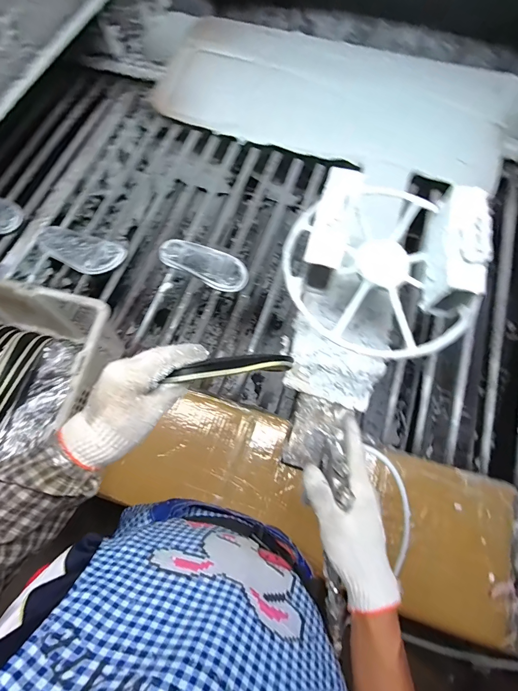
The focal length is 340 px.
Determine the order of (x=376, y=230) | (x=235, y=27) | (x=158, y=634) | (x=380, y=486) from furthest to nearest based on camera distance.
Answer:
(x=235, y=27), (x=380, y=486), (x=376, y=230), (x=158, y=634)

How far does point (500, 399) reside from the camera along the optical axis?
3.321ft

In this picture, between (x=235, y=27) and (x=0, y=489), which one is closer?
(x=0, y=489)

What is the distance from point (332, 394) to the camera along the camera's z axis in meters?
0.649

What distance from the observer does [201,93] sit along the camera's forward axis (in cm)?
106.3

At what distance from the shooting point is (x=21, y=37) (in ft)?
2.547

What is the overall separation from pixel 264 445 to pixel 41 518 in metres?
0.386

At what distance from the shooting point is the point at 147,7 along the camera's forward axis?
43.16 inches

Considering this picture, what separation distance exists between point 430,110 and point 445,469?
0.987 m

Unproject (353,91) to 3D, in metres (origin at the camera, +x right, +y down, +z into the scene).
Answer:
(0.283, -0.758, 1.013)

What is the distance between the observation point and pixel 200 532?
36.4 centimetres

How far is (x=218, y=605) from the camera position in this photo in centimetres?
27.5

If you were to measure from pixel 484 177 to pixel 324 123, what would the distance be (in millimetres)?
475

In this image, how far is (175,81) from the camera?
3.479 feet

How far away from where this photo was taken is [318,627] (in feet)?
1.059

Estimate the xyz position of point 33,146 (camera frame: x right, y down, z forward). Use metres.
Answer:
(-0.669, -0.592, 1.009)

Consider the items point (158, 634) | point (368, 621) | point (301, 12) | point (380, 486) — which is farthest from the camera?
point (301, 12)

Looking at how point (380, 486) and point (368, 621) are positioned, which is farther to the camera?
point (380, 486)

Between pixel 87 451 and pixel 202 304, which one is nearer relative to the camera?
pixel 87 451

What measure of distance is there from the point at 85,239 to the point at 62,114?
540 millimetres

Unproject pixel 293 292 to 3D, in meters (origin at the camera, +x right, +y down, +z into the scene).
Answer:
(0.049, -0.075, 0.484)

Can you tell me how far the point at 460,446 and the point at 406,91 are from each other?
1.063 m

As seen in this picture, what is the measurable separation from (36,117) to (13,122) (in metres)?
0.075
